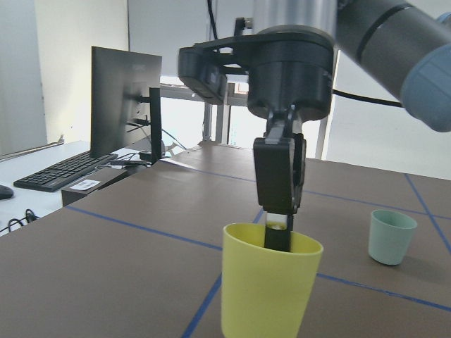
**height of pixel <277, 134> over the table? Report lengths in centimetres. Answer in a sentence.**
It's 28.1 centimetres up.

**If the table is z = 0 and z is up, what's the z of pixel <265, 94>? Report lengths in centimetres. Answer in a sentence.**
Its height is 30.8 centimetres.

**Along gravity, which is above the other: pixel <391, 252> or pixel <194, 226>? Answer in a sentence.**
Pixel <391, 252> is higher.

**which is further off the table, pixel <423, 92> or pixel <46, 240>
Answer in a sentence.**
Pixel <423, 92> is higher.

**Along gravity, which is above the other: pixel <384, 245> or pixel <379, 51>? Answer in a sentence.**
Pixel <379, 51> is higher.

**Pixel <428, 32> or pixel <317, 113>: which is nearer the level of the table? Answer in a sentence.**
Pixel <317, 113> is lower.

